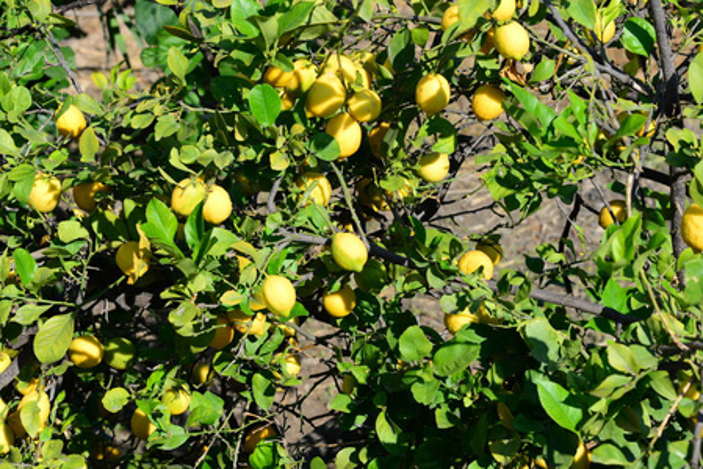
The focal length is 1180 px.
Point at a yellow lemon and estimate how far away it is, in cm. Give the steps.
Position in the image: (345, 133)
Opposite edges: (337, 114), (353, 153)
Apparent size = sqrt((353 - 337)**2 + (153 - 114)**2) = 42 px
Real size ~ 7.6 cm
Distance from the camera = focal length * real size / apparent size = 1180 * 7.6 / 42 = 213.5 cm
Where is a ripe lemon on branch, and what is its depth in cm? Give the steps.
Position in the image: (432, 94)
Opposite edges: (429, 114), (436, 74)
Apparent size = sqrt((436 - 429)**2 + (114 - 74)**2) = 41 px
Real size ~ 7.2 cm
Distance from the camera = focal length * real size / apparent size = 1180 * 7.2 / 41 = 207.2 cm
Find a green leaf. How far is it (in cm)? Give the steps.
Position in the image: (558, 404)
Opposite edges: (539, 380), (576, 426)
Apparent size = sqrt((576 - 539)**2 + (426 - 380)**2) = 59 px
Real size ~ 9.0 cm
Distance from the camera = focal length * real size / apparent size = 1180 * 9.0 / 59 = 180.0 cm
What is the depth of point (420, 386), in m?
2.077
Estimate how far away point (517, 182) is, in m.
2.080
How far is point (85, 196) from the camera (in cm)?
241.3
